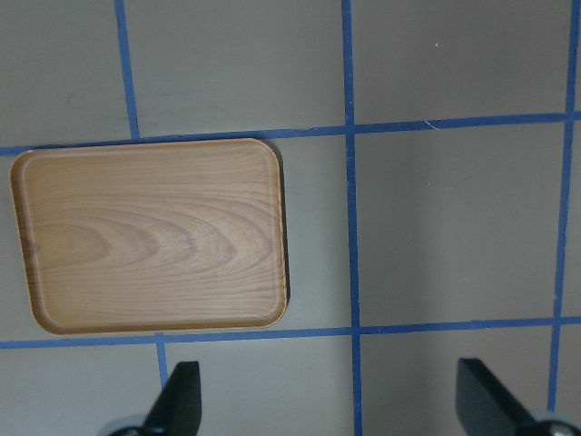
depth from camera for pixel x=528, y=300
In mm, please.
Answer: approximately 500 mm
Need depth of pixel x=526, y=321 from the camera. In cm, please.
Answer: approximately 50.4 cm
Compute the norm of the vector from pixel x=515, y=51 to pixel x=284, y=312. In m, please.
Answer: approximately 0.387 m
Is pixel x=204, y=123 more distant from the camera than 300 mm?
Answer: yep
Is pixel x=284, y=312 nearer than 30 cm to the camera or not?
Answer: nope
